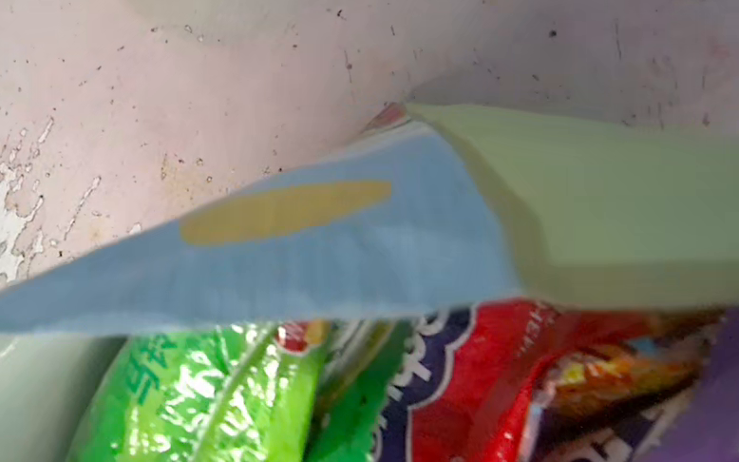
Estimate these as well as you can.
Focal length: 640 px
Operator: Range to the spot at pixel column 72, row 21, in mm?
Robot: 359
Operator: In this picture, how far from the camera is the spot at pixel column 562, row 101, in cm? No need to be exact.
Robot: 34
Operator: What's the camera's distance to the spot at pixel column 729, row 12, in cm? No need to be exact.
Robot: 33
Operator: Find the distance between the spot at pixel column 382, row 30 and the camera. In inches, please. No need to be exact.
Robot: 13
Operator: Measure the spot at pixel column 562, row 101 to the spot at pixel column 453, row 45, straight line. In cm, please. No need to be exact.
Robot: 6
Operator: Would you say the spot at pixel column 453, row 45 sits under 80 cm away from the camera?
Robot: yep
